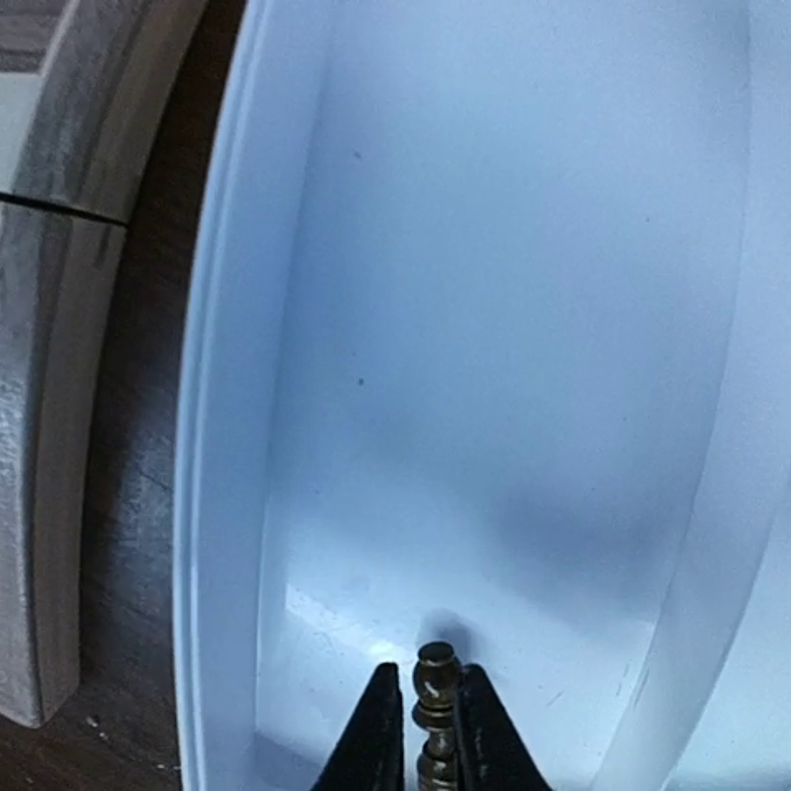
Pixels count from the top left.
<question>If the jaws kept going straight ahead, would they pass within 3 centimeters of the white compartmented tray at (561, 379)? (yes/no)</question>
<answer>no</answer>
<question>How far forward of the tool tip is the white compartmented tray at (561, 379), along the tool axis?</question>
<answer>around 0.045 meters</answer>
